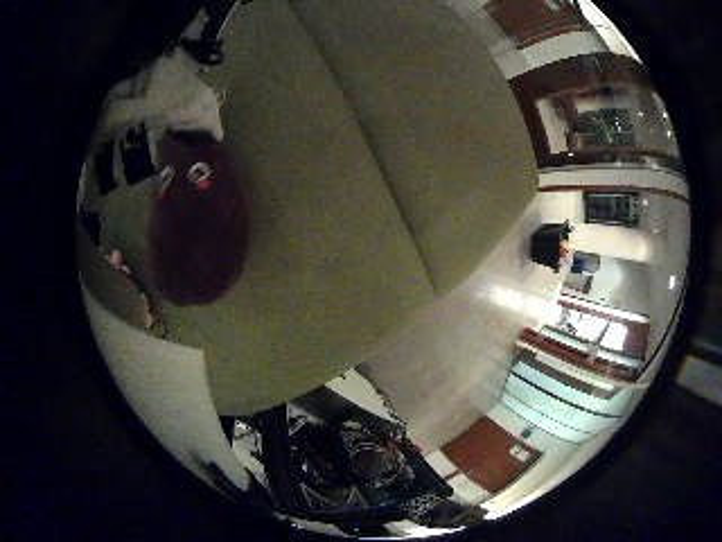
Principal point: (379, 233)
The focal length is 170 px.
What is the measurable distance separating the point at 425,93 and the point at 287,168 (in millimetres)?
236

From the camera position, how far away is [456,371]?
1135 mm

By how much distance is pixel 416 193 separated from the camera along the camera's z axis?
225mm

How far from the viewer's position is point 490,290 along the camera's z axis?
1138 millimetres

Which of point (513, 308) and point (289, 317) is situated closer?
point (289, 317)

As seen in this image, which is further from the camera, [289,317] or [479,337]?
[479,337]

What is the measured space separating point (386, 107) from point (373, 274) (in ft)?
0.728

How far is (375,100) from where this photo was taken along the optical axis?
189 millimetres

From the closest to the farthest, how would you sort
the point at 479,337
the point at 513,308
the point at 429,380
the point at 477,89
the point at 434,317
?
1. the point at 477,89
2. the point at 434,317
3. the point at 429,380
4. the point at 479,337
5. the point at 513,308

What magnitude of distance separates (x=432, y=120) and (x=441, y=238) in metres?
0.183

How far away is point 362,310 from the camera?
0.207 metres

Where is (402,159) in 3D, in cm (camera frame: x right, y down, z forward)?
(2.5, -9.5, 21.2)

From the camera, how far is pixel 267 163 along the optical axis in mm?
147

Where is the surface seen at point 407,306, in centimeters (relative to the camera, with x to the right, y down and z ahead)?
(3.5, 11.2, 24.0)

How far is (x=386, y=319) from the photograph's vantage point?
0.226m

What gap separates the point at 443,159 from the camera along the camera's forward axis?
241mm

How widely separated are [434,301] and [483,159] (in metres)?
0.282

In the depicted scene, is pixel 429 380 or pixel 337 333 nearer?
pixel 337 333

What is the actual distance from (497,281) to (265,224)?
4.935ft

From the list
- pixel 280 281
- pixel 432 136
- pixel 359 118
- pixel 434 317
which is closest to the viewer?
pixel 280 281

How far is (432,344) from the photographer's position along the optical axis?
0.942 meters

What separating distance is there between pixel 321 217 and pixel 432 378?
1481mm

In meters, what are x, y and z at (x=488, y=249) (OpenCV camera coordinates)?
(0.218, 0.038, 0.318)
